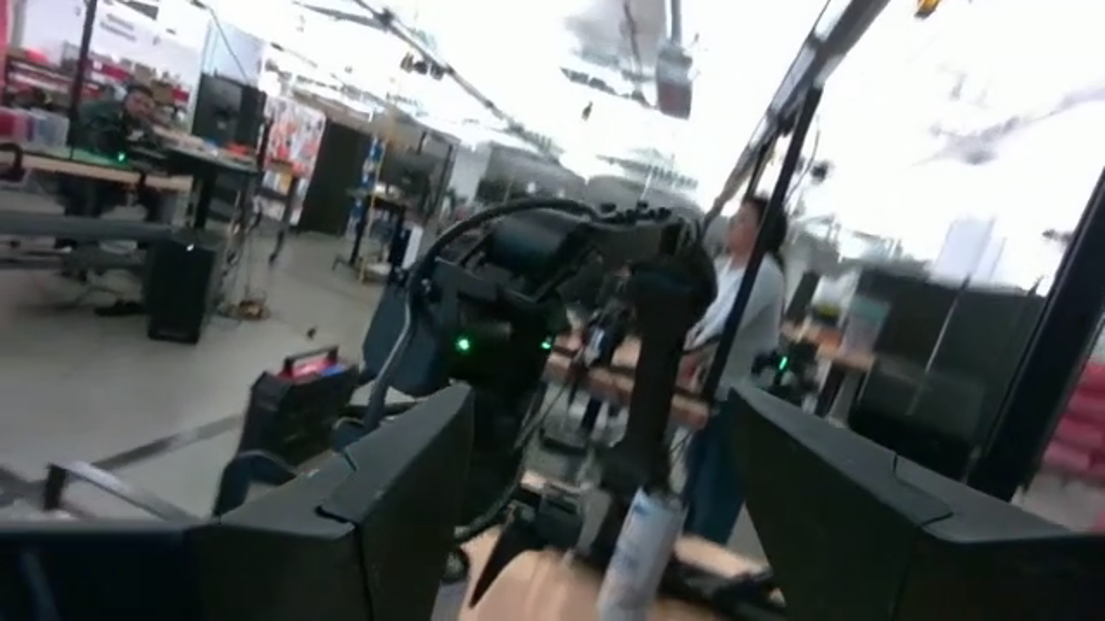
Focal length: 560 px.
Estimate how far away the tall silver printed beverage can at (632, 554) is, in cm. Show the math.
True size ≈ 5.4 cm
Edge pixels: (615, 548), (664, 567)
Size in pixels = √((664 - 615)² + (567 - 548)²) = 53 px
Depth = focal length · true size / size in pixels = 560 · 5.4 / 53 = 57.1 cm
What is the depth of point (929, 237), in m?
4.208
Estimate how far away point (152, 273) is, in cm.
312.4
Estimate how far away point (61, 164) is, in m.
2.671
